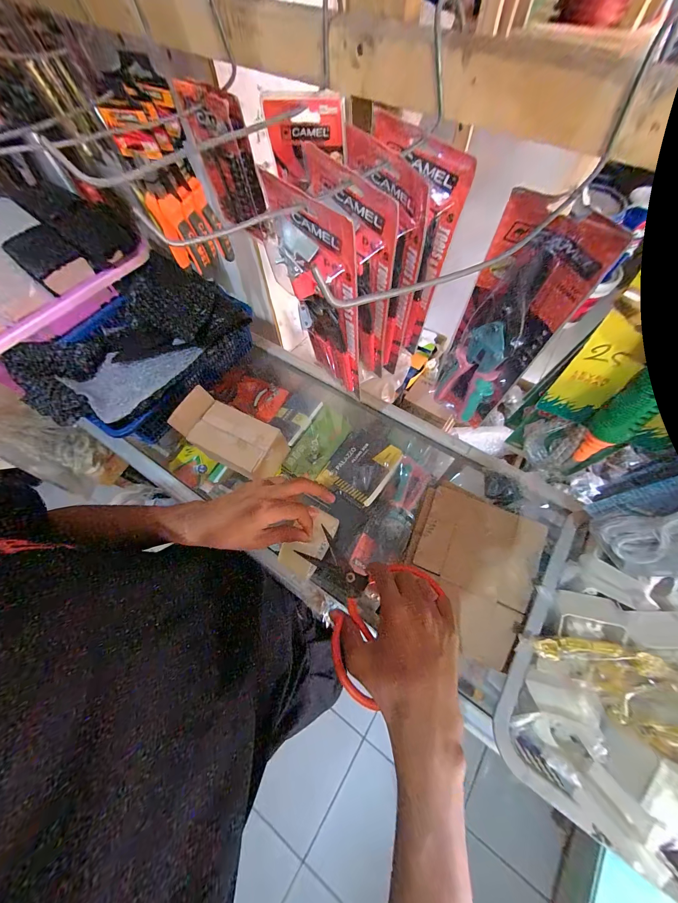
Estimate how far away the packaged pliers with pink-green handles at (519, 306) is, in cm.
33.4
